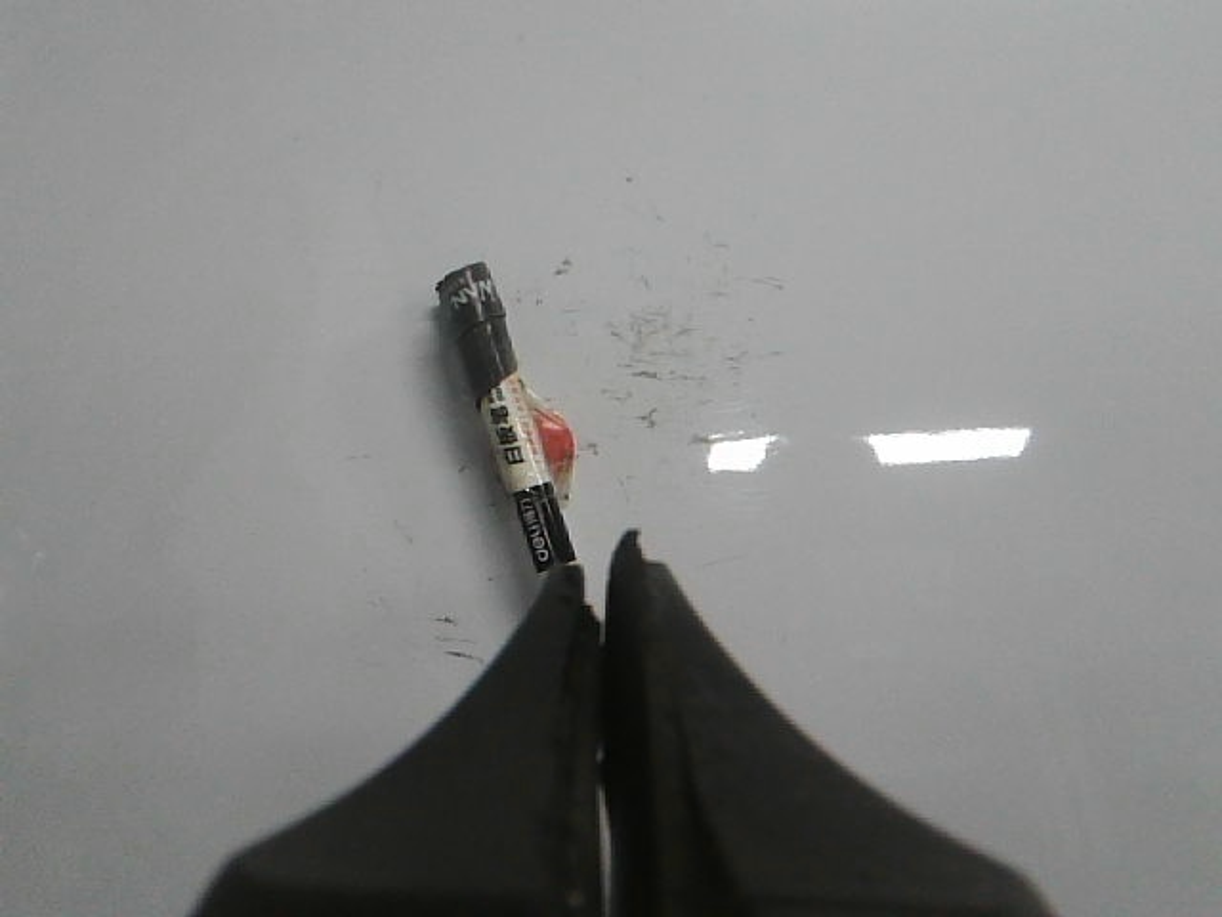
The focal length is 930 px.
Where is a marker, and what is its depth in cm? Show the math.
Pixel: (472, 306)
Endpoints: (486, 425), (531, 409)
Size in the image = √((531 - 486)² + (425 - 409)²) = 48 px
Real size ≈ 1.6 cm
Distance = focal length · real size / size in the image = 930 · 1.6 / 48 = 31.0 cm
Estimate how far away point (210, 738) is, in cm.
33.5
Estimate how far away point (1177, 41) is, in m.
0.350
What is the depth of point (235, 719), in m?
0.335
